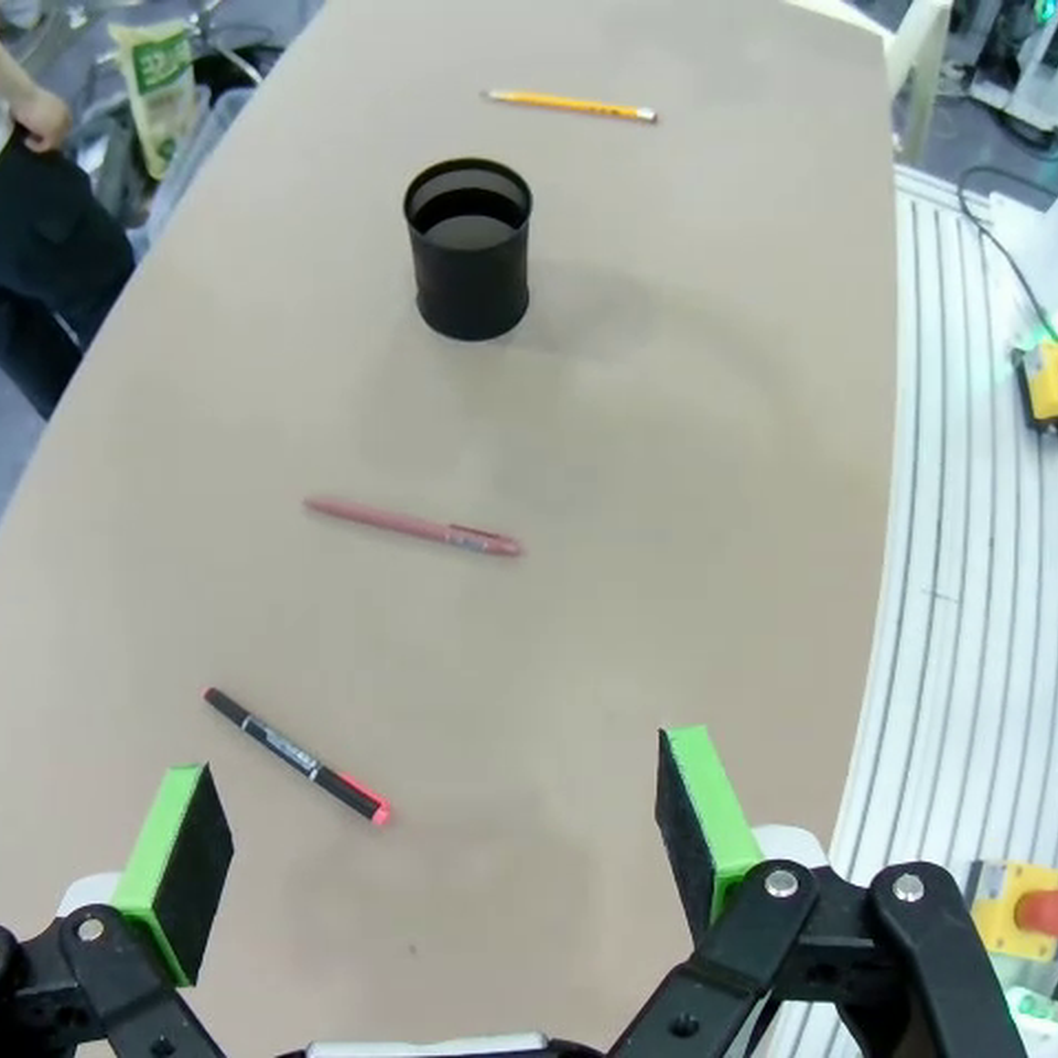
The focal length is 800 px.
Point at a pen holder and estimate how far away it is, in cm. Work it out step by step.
Position in the image: (466, 208)
Edge pixels: (413, 250), (525, 250)
Span in the image = 525 - 413 = 112 px
True span ≈ 7.1 cm
Depth = focal length · true span / span in the image = 800 · 7.1 / 112 = 50.7 cm
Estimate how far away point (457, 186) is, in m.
0.504
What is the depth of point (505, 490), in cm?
51.4
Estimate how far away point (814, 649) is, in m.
0.463
